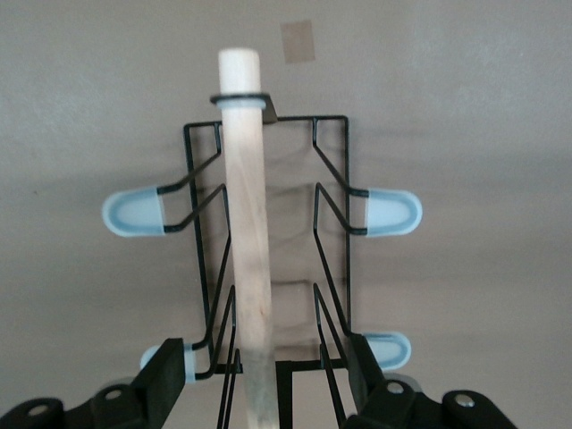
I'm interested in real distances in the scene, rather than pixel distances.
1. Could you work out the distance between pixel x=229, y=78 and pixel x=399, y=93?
About 20.2 cm, straight-line.
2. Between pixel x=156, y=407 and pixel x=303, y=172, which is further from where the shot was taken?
Pixel x=303, y=172, I'd say.
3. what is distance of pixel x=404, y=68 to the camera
Approximately 27.0 cm.
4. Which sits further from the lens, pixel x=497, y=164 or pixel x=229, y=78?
Pixel x=497, y=164 is further away.
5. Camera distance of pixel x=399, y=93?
Its depth is about 27.4 cm.
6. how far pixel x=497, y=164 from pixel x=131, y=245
roughly 32.1 cm
